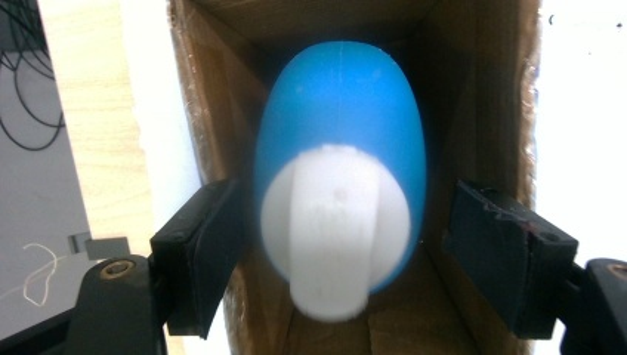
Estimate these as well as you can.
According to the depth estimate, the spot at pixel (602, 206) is 24.4 centimeters from the camera.
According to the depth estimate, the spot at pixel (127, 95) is 28.5 centimeters from the camera.
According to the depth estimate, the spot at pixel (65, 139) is 101.7 centimeters from the camera.
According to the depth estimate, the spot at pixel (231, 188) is 8.7 centimeters from the camera.
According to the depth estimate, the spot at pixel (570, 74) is 23.0 centimeters from the camera.
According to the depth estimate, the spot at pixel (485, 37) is 10.8 centimeters from the camera.
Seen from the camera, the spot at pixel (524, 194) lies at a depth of 8.8 centimeters.
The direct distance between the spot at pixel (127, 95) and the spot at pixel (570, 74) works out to 35.6 centimeters.
